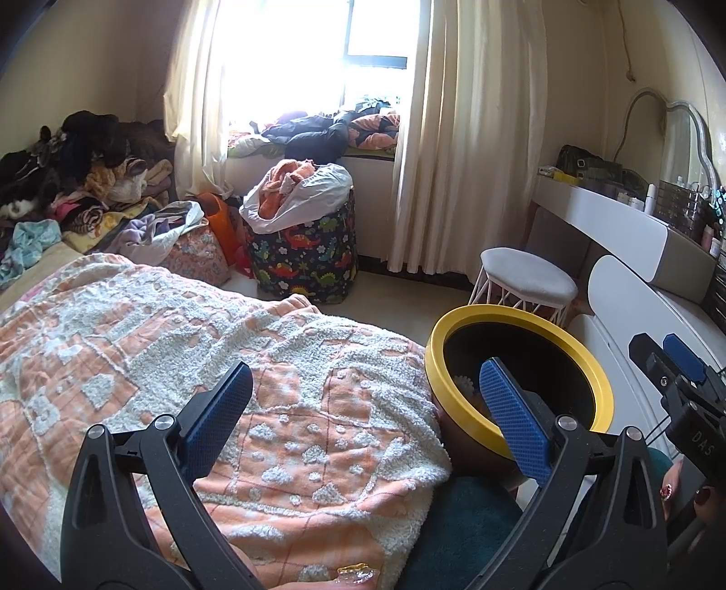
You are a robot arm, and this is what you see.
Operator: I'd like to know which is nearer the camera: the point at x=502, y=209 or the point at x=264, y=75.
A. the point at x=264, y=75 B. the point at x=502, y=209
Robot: B
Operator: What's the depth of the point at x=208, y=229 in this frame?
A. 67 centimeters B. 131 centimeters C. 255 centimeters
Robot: B
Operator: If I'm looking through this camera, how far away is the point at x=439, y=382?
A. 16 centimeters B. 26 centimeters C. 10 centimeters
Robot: B
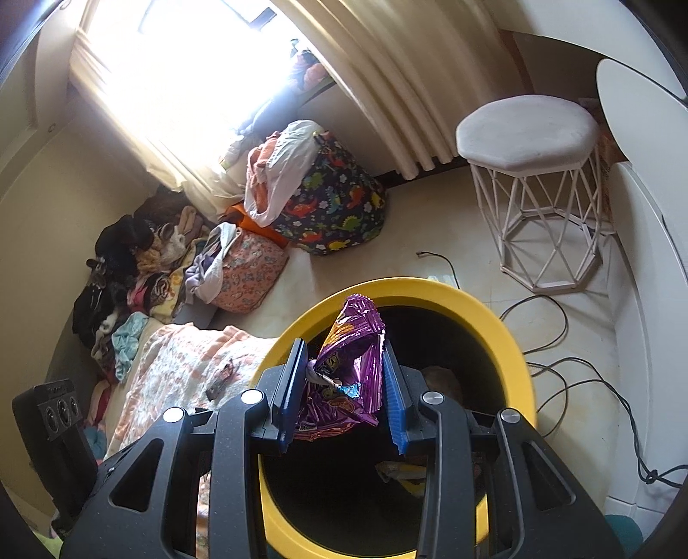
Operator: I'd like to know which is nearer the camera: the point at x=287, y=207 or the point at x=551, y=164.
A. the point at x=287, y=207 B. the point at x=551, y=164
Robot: B
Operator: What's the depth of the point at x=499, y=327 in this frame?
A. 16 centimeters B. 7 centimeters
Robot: A
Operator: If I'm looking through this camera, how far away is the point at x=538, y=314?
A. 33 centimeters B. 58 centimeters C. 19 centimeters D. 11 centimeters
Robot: B
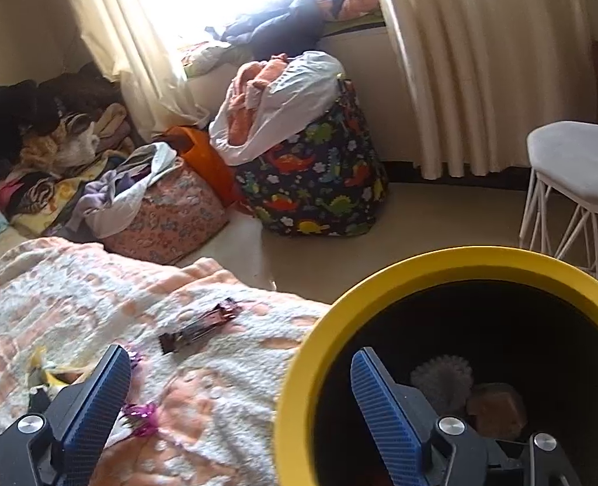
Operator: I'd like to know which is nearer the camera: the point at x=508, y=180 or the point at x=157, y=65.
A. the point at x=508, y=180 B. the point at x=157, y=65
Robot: A
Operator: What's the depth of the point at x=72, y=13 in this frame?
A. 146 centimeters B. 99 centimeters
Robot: A
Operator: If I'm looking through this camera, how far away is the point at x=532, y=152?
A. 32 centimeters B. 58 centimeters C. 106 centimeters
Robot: B
